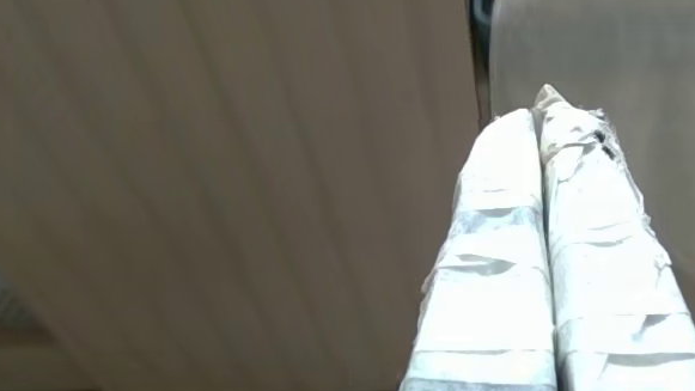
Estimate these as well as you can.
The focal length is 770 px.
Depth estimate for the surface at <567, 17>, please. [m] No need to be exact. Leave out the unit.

0.44

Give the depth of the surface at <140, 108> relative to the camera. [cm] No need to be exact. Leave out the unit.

52

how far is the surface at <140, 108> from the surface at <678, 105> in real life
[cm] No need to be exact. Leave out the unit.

35

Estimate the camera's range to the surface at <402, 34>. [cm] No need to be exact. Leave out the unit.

45

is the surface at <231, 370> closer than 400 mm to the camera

nope

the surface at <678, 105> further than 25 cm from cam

yep

